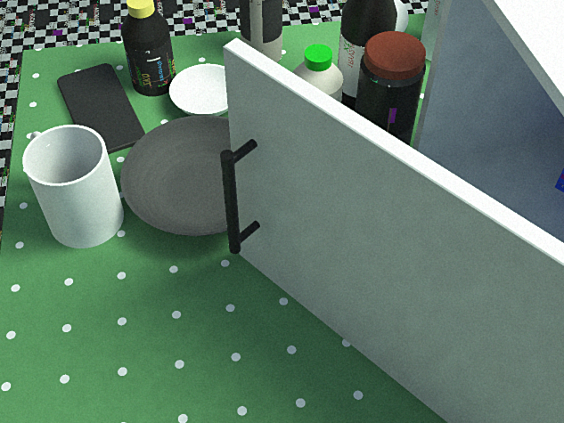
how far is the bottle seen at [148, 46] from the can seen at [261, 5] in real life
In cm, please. 14.2
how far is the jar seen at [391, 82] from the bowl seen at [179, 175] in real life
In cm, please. 26.0
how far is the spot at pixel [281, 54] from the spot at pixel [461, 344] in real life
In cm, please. 50.7
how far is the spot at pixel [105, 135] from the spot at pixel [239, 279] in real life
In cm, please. 25.3
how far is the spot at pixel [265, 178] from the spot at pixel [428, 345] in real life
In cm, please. 19.1
